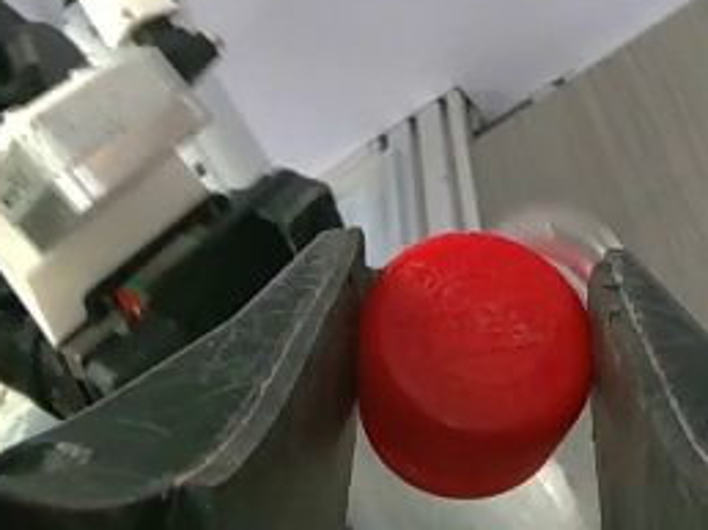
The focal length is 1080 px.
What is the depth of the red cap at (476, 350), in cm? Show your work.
Real span ≈ 3.2 cm
Edge pixels: (476, 234), (476, 495)
Span in pixels = 495 − 234 = 261 px
Distance from the camera = focal length × real span ÷ span in pixels = 1080 × 3.2 ÷ 261 = 13.2 cm
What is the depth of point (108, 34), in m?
0.265
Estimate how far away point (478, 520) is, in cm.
24.9
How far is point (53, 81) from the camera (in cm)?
36.2
